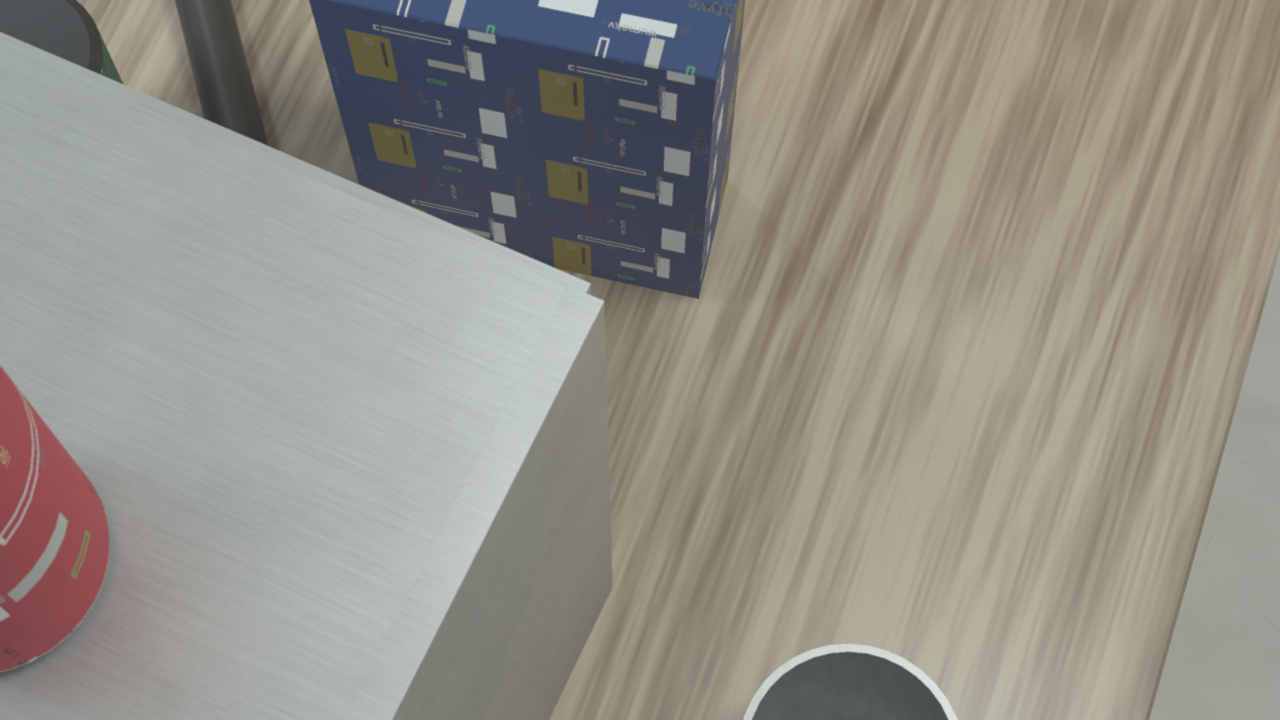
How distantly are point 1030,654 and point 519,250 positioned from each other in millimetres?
280

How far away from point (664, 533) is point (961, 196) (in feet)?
0.684

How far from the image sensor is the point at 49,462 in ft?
1.652

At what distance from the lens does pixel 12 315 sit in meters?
0.590

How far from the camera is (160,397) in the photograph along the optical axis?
1.907 feet

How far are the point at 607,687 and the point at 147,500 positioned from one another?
33.2cm

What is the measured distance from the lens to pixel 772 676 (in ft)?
2.566

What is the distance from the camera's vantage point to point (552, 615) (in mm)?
747

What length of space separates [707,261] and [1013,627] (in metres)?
0.208

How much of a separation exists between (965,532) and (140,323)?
1.370 feet

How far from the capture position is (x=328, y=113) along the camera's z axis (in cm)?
96.0

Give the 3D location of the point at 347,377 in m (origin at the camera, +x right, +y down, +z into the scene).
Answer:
(-0.082, 0.005, 0.584)

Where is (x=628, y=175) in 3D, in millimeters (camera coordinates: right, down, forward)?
(-5, -73, 828)

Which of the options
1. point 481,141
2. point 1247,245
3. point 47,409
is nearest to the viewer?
point 47,409

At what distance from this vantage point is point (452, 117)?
2.678ft

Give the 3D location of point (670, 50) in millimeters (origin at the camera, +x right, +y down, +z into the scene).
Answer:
(11, -110, 745)

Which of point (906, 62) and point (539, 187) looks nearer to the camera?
point (539, 187)

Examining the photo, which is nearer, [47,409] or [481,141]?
[47,409]

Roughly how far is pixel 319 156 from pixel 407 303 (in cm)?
37.7

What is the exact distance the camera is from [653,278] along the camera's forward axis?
91.7cm

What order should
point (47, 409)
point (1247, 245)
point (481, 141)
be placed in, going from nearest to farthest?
1. point (47, 409)
2. point (481, 141)
3. point (1247, 245)

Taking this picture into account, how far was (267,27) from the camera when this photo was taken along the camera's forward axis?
3.203 ft
